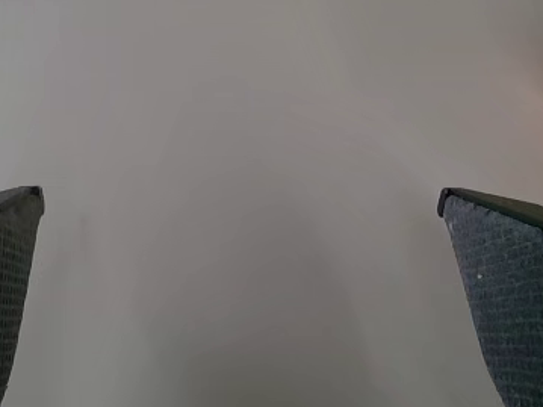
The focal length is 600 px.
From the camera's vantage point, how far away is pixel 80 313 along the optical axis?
106 millimetres

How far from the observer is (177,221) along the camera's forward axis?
0.405 feet

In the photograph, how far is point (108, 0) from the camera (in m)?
0.177

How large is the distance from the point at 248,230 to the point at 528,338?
5.7cm

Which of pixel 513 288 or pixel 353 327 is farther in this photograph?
pixel 353 327

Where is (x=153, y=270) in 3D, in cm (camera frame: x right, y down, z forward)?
(-2.3, 1.3, 11.5)

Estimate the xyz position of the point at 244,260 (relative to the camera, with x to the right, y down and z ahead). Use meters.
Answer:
(-0.006, 0.011, 0.119)

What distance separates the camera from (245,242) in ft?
0.398

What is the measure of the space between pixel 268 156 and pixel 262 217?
18 mm

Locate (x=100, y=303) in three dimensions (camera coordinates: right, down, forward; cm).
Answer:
(-3.1, 1.9, 10.9)

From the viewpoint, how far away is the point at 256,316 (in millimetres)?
111

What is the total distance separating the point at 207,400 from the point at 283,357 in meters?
0.015

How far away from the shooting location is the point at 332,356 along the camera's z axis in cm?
10.7

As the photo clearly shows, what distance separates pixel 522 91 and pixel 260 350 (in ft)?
0.314

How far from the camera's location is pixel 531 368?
8.1 cm

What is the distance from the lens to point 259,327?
0.110 m

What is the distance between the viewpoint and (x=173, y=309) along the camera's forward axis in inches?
4.35

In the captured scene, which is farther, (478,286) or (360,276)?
(360,276)

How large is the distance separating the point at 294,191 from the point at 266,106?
29mm
